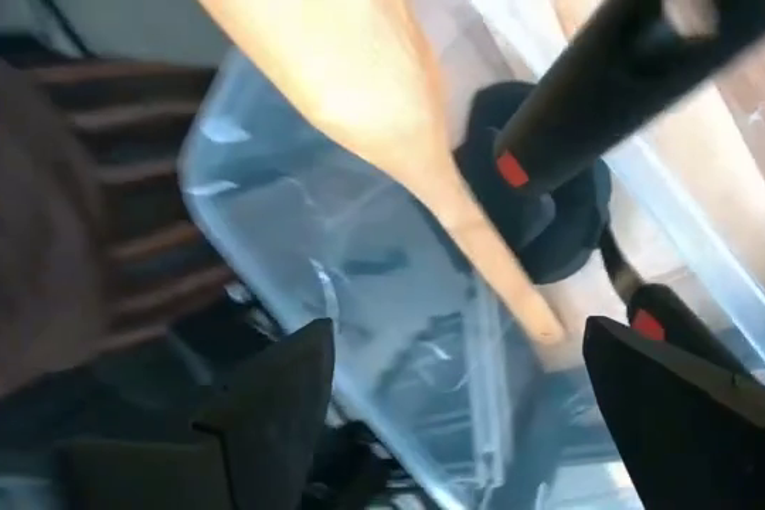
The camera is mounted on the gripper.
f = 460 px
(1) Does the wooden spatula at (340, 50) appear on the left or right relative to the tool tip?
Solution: left
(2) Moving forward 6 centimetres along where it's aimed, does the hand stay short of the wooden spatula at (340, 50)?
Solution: yes
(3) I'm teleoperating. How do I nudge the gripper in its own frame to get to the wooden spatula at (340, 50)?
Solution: 4.2 centimetres left, 6.7 centimetres up, 9.0 centimetres forward
